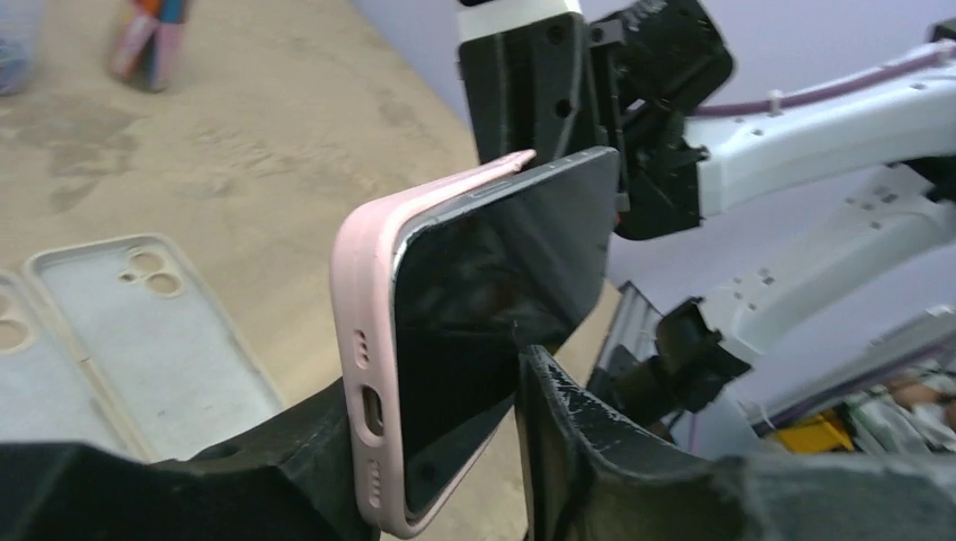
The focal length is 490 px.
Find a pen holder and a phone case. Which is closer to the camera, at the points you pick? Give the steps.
Pen holder: at (148, 42), depth ≈ 35.2 cm
Phone case: at (148, 326), depth ≈ 27.6 cm
Comparison: 27.6 < 35.2
Closer to the camera: phone case
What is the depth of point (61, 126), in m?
0.317
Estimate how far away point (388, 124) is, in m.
0.613
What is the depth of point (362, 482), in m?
0.097
